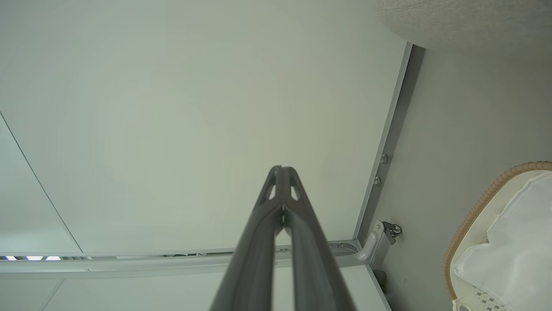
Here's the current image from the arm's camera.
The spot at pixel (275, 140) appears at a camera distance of 68.6 centimetres.
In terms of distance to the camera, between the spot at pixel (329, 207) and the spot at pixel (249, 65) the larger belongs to the spot at pixel (329, 207).
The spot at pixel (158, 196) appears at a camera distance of 73.4 centimetres.
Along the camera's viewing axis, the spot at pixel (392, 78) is 61.7 centimetres out.
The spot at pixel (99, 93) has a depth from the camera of 55.7 centimetres.
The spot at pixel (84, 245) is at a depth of 80.5 centimetres.
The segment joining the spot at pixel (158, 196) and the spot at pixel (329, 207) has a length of 63.7 centimetres.
